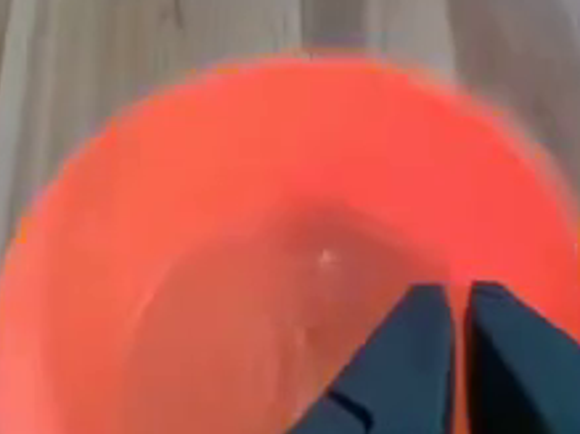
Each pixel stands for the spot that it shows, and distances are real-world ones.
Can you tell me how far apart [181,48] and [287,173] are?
7.0 cm

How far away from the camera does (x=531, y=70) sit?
24.7cm

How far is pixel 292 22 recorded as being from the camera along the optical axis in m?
0.262

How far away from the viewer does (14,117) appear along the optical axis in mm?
256

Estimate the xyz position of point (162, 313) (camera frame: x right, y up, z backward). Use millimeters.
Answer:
(-30, -23, -214)

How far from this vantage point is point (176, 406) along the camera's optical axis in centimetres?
20.5

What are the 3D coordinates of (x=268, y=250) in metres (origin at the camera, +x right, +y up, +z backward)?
(-0.005, -0.008, -0.218)

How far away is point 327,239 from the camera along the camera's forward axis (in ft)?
0.712

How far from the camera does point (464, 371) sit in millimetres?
96

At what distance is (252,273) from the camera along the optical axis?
217 millimetres

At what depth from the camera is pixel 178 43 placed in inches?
10.32

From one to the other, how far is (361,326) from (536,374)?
130mm

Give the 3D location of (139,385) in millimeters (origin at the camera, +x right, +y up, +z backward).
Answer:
(-34, -38, -208)

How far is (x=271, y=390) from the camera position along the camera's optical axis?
204 millimetres
